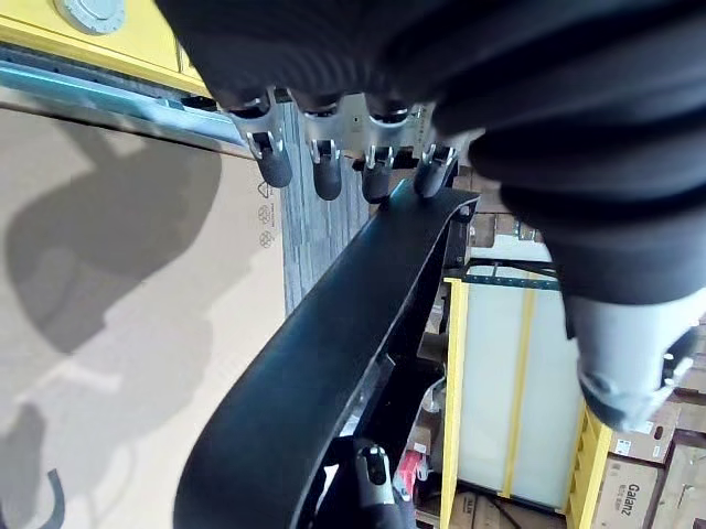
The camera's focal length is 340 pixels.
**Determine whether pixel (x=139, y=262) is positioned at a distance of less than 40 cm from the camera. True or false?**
True.

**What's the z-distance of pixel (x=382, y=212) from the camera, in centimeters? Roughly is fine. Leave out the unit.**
15

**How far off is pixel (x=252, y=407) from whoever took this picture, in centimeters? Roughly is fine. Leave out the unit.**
10

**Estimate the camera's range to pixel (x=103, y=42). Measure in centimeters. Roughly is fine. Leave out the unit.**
52

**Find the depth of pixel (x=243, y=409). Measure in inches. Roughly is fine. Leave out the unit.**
4

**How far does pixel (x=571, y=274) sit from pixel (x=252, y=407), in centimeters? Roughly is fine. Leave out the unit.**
9

